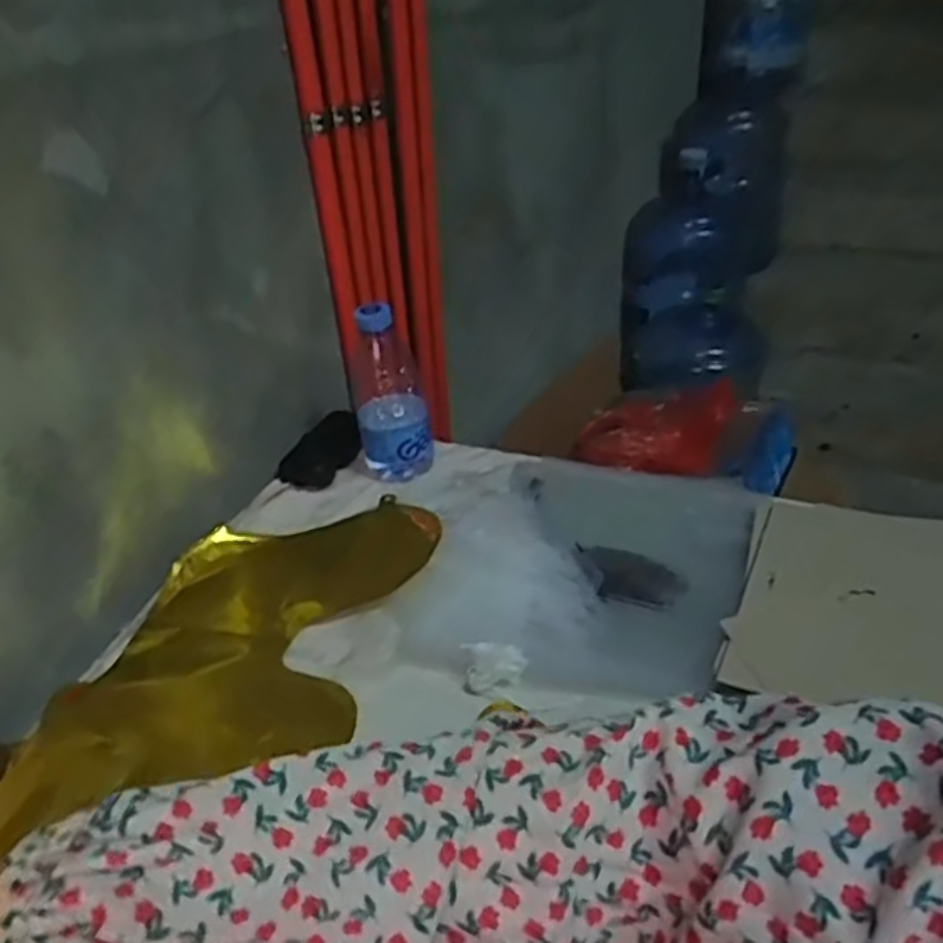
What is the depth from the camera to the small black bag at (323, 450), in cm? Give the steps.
Opposite edges: (282, 482), (353, 412)
Physical size across the view ≈ 9.7 cm
Size in pixels = √((353 − 282)² + (482 − 412)²) = 100 px
Focal length ≈ 860 px
Distance from the camera = focal length × physical size ÷ size in pixels = 860 × 9.7 ÷ 100 = 83.4 cm
